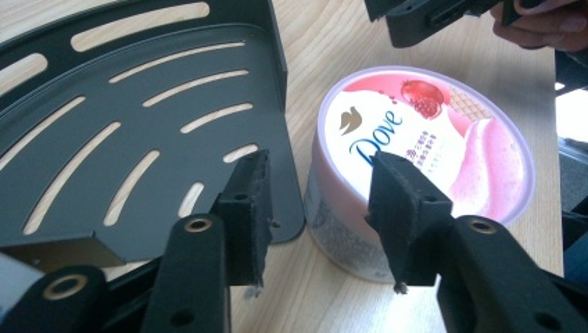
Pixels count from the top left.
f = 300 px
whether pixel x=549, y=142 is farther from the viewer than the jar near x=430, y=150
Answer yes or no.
yes

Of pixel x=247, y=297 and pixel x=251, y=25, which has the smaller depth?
pixel x=247, y=297

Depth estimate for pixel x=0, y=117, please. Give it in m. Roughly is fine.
0.20m

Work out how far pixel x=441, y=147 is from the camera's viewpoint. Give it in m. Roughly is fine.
0.13m

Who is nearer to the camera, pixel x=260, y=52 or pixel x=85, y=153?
pixel x=85, y=153

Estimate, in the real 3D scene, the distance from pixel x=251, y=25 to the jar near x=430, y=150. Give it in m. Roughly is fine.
0.23m

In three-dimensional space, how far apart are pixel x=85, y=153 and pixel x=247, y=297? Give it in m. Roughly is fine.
0.14m

